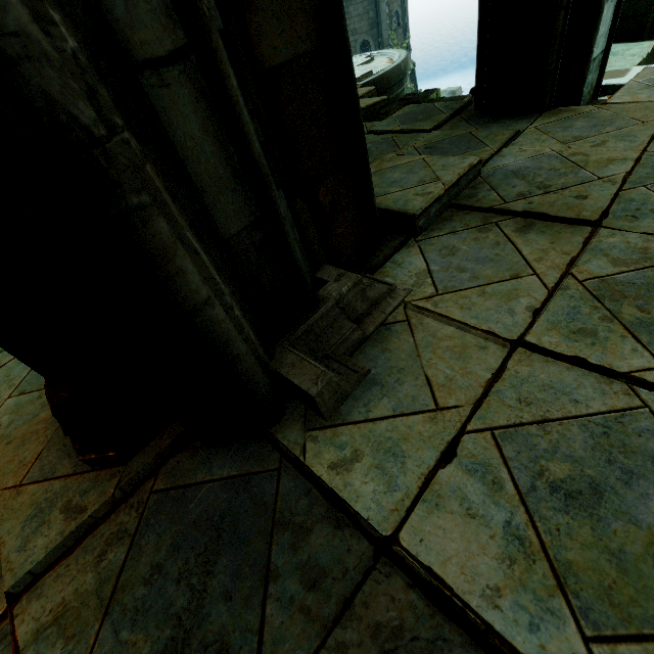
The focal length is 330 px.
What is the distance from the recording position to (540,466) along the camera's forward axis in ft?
3.25

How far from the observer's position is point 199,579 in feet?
3.50

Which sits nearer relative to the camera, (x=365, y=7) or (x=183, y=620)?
(x=183, y=620)

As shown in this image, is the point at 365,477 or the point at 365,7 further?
the point at 365,7

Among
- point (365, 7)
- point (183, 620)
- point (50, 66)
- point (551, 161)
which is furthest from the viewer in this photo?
point (365, 7)

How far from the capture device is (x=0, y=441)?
5.84ft

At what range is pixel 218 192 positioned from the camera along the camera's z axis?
103 cm

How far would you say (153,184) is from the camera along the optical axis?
0.78 meters

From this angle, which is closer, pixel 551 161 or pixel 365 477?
pixel 365 477

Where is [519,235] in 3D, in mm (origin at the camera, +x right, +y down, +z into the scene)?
(1043, -495, 1771)

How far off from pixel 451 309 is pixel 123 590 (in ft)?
5.42

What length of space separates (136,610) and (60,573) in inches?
15.3

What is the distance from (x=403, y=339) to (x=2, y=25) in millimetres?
1402

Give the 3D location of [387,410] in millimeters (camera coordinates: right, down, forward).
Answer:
(235, 322, 1264)

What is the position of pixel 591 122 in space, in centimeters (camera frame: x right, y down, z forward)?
(200, -155, 248)

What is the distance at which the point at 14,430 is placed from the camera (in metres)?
1.81

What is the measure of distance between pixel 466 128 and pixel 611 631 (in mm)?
3455

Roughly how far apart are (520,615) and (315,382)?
32.4 inches

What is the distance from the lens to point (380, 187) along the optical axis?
2.29 metres

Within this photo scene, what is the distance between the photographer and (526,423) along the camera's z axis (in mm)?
1086

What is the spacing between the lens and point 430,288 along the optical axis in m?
1.66

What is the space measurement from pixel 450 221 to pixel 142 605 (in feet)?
7.53

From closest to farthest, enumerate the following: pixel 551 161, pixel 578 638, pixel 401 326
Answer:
pixel 578 638
pixel 401 326
pixel 551 161
